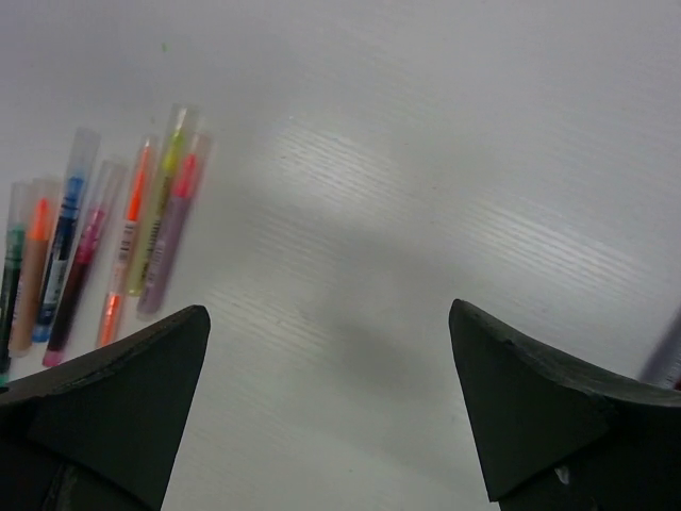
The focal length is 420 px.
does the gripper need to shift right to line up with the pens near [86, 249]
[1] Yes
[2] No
2
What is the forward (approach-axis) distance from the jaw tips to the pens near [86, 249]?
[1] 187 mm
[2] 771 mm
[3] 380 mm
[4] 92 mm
4
